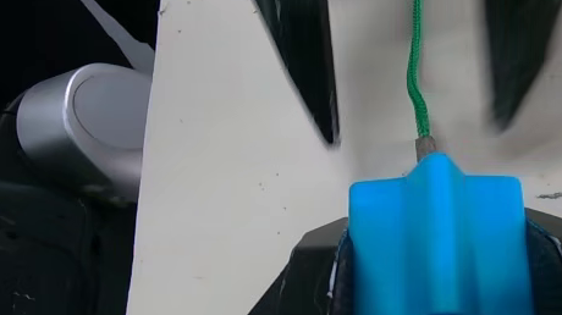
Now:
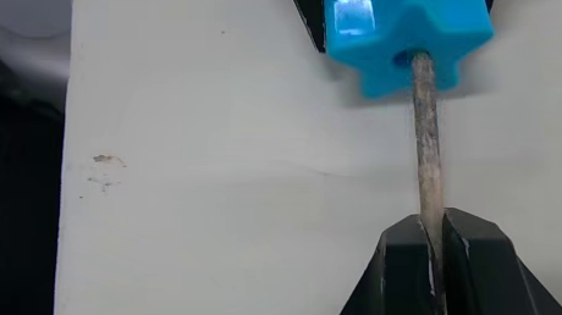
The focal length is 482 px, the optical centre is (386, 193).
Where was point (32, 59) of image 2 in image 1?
[128, 169]
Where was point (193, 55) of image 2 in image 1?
[248, 262]
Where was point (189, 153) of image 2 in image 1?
out of view
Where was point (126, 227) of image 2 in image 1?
out of view
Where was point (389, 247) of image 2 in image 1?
on the gripper
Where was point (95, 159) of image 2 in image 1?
out of view
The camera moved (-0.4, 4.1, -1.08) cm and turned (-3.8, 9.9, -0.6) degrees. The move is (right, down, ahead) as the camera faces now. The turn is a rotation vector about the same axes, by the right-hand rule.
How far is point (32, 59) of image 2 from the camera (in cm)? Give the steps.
Match in image 1: (128, 169)
Lens distortion: small
With the camera's turn undone = (128, 169) rotated by (3.8, -9.9, 0.6) degrees = (7, 128)
Shift in y = 128 − 59 = 69 px
Pixels from centre = 128 − 193 = -65 px
Depth = (focal length × move down − pixels from centre × move ahead) / shift = (482 × 4.1 − (-65) × (-1.08)) / 69 = (1976.2 − 70.2) / 69 = 1906 / 69 = 27.6 cm
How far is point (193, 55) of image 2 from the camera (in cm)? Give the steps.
Match in image 1: (248, 262)
Lens distortion: small
With the camera's turn undone = (248, 262) rotated by (3.8, -9.9, 0.6) degrees = (153, 231)
Shift in y = 231 − 55 = 176 px
Pixels from centre = 231 − 193 = 38 px
Depth = (focal length × move down − pixels from centre × move ahead) / shift = (482 × 4.1 − 38 × (-1.08)) / 176 = (1976.2 − (-41.04)) / 176 = 2017.24 / 176 = 11.5 cm
